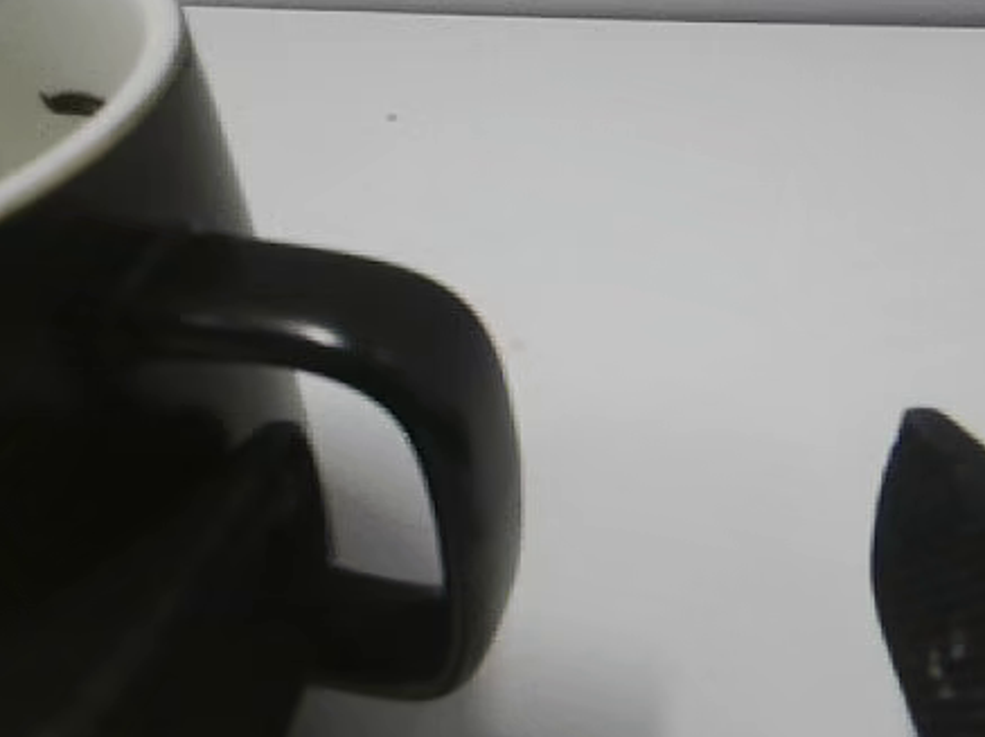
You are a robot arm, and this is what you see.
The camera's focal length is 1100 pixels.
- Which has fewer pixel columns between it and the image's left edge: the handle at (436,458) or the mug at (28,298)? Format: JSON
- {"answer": "the mug"}
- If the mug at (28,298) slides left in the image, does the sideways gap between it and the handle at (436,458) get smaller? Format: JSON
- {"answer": "no"}
